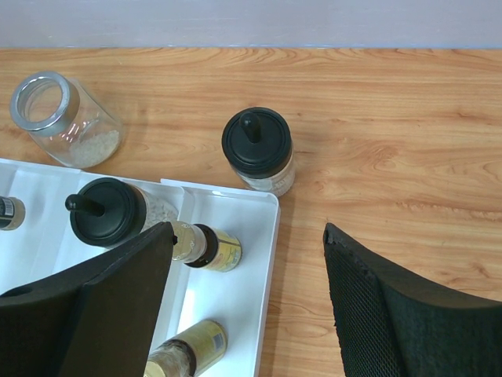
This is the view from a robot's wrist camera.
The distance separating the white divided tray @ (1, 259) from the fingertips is 422 mm.
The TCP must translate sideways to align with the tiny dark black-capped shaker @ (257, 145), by 5 mm right.
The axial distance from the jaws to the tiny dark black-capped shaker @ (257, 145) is 136 mm.
